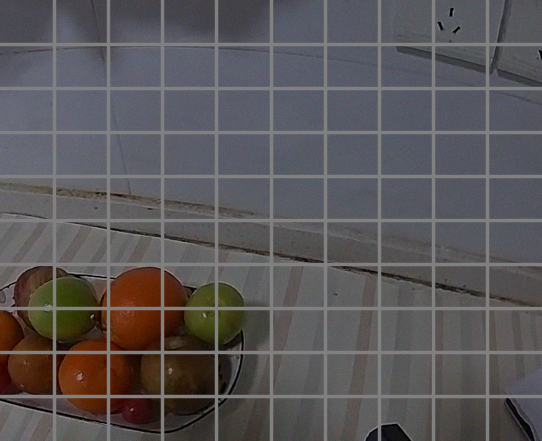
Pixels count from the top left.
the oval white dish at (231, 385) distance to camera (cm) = 37.9
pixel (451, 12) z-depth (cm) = 33.8
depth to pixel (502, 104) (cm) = 38.1
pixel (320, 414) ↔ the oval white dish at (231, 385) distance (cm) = 8.4
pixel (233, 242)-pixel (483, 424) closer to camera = pixel (483, 424)
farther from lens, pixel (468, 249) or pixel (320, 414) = pixel (468, 249)
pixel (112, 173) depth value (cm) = 52.0
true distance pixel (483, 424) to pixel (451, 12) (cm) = 35.3
